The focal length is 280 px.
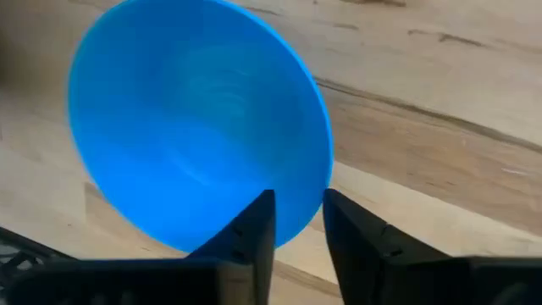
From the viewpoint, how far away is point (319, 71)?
143mm

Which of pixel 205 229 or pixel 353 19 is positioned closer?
pixel 353 19

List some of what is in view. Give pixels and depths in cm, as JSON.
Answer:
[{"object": "bowl", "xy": [199, 127], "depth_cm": 15.8}]

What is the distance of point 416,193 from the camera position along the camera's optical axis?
15.7cm

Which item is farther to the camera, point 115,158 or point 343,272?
point 115,158

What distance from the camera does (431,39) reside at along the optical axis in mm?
125

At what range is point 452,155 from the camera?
5.65 inches

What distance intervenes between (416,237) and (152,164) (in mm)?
162

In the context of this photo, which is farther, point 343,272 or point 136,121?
point 136,121

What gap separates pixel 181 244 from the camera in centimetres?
14.0

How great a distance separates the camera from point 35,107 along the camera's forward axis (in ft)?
0.663

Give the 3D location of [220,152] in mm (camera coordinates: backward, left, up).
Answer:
(-161, 31, 1)

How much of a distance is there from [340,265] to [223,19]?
103 mm

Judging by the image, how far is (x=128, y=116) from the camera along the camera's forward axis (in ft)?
0.469

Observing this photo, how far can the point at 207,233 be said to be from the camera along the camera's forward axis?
0.147 meters

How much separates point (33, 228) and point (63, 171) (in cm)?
9.7

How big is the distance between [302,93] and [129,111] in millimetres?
89

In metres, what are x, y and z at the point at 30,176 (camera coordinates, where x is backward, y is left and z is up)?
(-0.236, 0.211, -0.020)
